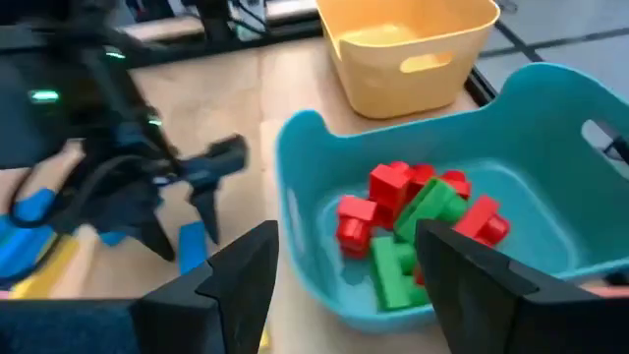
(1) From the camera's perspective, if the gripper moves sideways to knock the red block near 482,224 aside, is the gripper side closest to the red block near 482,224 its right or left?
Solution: right
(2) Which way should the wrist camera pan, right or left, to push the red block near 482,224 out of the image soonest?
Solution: left
